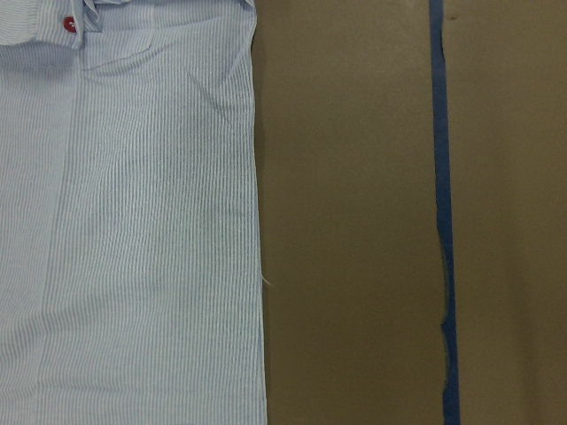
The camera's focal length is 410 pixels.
Q1. the depth at the spot at (217, 331)?
A1. 0.28 m

Q2. Looking at this photo, what's the depth of the spot at (443, 57)?
A2. 0.29 m

Q3. What's the distance from my viewpoint to the spot at (454, 397)?
A3. 0.25 m

Q4. Guess how far the spot at (478, 294) is from the lens.
A4. 0.26 m

Q5. What's the depth of the spot at (304, 136) in this frame?
A5. 0.30 m

